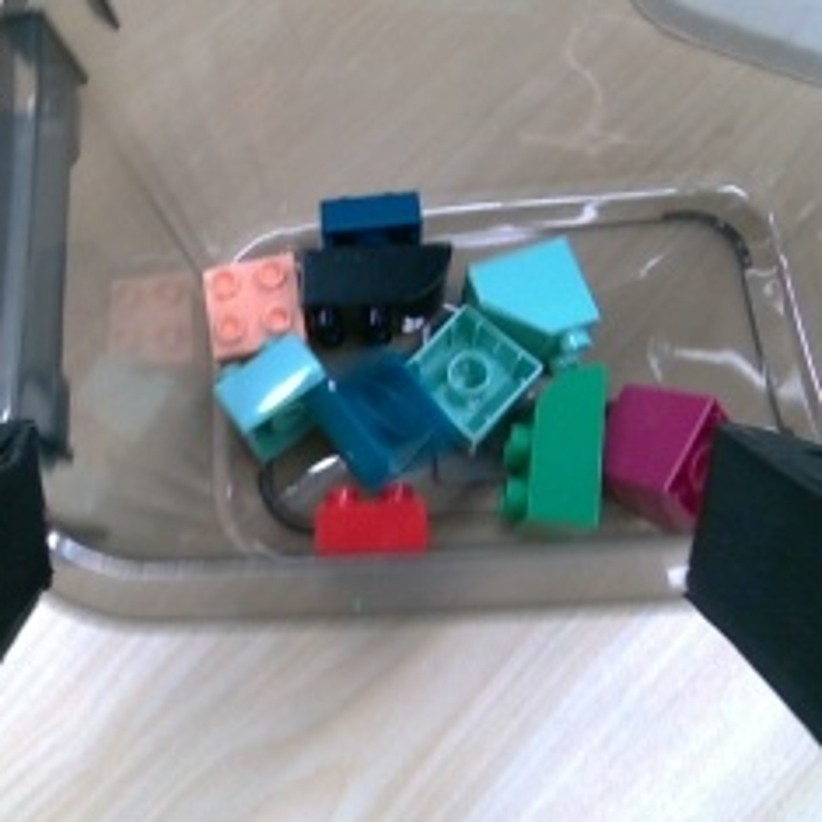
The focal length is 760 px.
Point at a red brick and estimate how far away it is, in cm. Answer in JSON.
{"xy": [372, 519], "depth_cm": 21.8}
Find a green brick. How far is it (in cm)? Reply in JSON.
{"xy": [554, 452], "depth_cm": 21.7}
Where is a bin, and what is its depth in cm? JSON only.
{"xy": [344, 120], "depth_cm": 29.8}
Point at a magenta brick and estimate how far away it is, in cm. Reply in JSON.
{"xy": [659, 452], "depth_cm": 21.6}
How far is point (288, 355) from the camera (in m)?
0.23
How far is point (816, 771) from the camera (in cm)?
21.7
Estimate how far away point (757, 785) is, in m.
0.22
